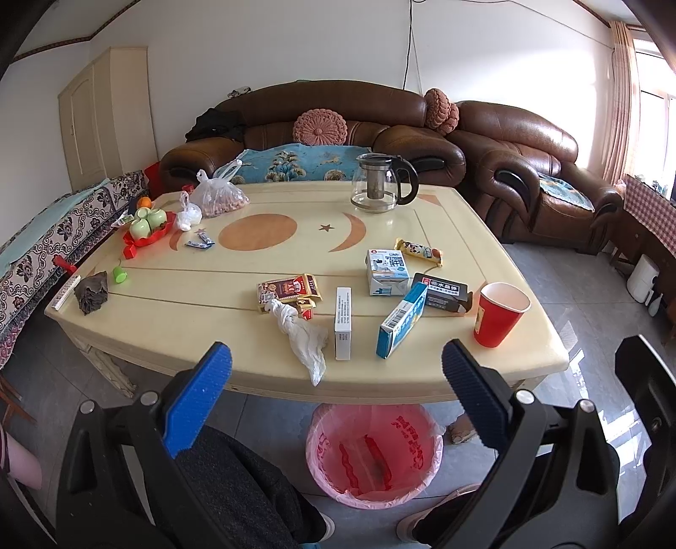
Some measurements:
> If you tore the picture into two strips with a vertical tear separating the red-brown wrapper from the red paper cup, which strip would the red paper cup be on, the right or left strip?
Right.
> Someone sees this photo directly on a screen. Which half, left or right, should they look at to find the red paper cup?
Right.
> If a printed copy of the photo were rotated by 180 degrees twice, where would the black box seen at <442, 292> be, right or left?
Right.
